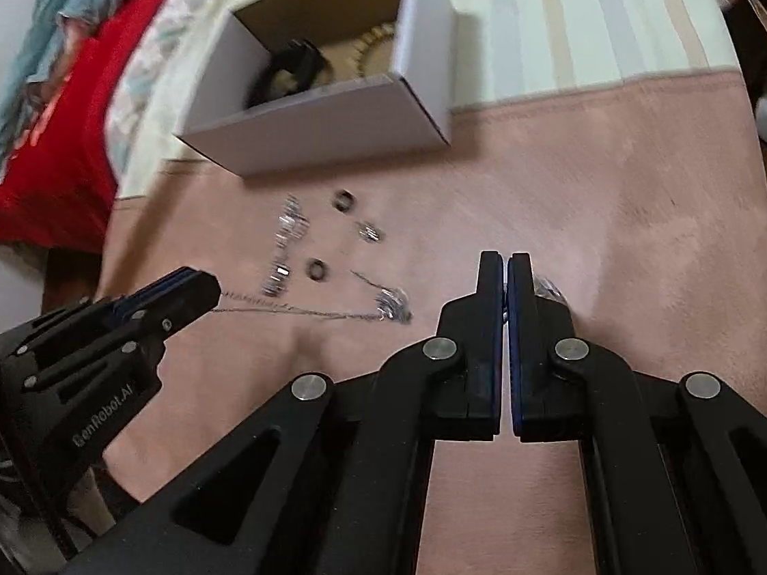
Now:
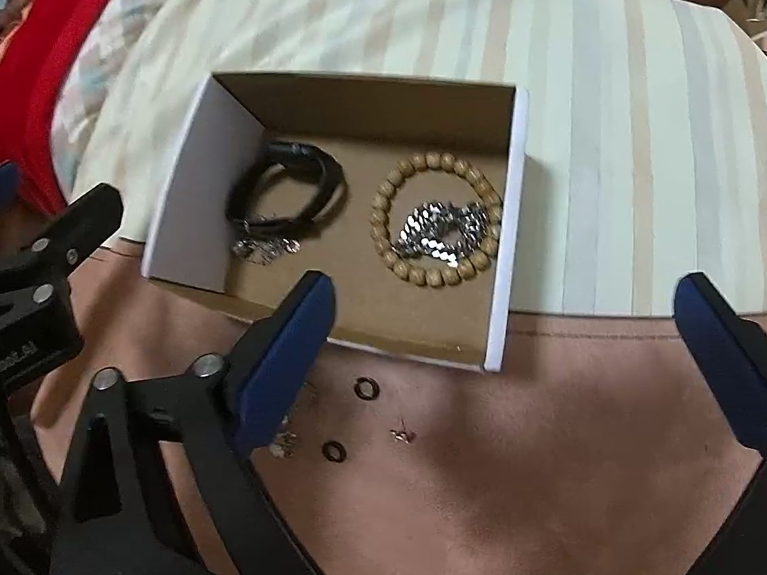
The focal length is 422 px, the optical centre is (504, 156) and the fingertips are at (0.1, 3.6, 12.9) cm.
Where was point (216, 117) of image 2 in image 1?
[235, 39]
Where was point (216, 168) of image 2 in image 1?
[237, 75]
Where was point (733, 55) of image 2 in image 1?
out of view
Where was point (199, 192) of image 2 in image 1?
[223, 86]
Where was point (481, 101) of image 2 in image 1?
out of view
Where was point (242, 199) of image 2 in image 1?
[257, 97]
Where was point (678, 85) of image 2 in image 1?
out of view
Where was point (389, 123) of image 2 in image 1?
[353, 18]
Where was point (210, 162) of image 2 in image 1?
[231, 68]
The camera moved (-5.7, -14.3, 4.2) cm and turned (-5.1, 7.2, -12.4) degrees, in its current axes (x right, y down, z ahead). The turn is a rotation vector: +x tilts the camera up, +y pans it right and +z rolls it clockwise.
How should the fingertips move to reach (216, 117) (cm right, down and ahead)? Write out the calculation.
Match in image 1: (235, 39)
Lens distortion: too large to triangulate
Depth by eye ≈ 19.8 cm
Right of the camera ≈ -16.3 cm
Down from the camera ≈ -2.2 cm
From the fingertips = (right, down, depth) − fingertips = (-16.3, -2.2, 19.8) − (0.1, 3.6, 12.9) = (-16.4, -5.8, 6.9) cm
Between the fingers? no
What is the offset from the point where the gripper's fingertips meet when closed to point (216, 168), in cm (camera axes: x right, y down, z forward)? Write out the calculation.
Match in image 1: (237, 75)
Lens distortion: too large to triangulate
Depth by eye ≈ 20.2 cm
Right of the camera ≈ -16.6 cm
Down from the camera ≈ 0.7 cm
From the fingertips = (right, down, depth) − fingertips = (-16.6, 0.7, 20.2) − (0.1, 3.6, 12.9) = (-16.7, -2.9, 7.3) cm
Between the fingers? no
